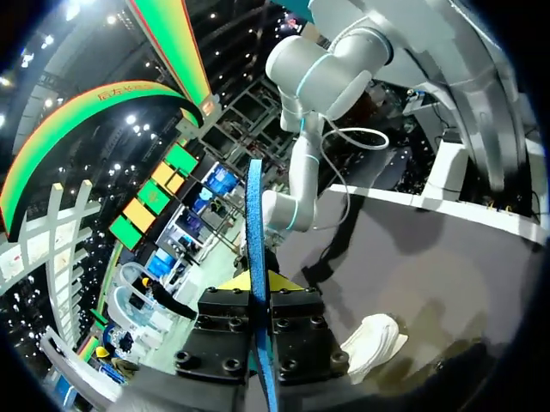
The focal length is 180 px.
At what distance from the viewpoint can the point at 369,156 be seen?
88.21 inches

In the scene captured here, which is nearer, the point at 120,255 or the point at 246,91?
the point at 246,91

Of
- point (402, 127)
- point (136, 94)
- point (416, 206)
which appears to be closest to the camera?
point (416, 206)

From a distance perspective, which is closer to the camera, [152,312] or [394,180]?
[394,180]

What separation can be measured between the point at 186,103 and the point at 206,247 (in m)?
5.264

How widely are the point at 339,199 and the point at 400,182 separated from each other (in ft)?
3.583

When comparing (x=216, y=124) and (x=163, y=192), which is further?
(x=163, y=192)

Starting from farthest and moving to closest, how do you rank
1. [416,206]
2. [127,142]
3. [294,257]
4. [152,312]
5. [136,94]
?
[127,142], [152,312], [136,94], [294,257], [416,206]

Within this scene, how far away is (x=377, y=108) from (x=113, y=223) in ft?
30.518

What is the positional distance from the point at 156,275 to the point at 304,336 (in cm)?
704.1

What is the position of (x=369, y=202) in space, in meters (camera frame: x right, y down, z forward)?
(0.389, -0.013, 0.625)

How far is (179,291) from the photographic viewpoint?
4320 mm

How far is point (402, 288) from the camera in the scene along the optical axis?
0.306 m

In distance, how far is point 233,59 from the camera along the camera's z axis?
501.3cm

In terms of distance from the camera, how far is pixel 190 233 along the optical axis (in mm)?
6493

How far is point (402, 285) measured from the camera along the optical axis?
31.2 cm

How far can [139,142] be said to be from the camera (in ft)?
16.155

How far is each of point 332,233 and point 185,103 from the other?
20.909 ft

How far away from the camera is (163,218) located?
6484 mm

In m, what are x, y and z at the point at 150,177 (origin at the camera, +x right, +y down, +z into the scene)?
(-4.856, -1.165, 6.299)

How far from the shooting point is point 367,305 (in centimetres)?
35.9

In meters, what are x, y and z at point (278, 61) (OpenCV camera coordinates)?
(0.017, -0.250, 0.242)

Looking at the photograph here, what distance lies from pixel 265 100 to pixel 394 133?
1.780 m
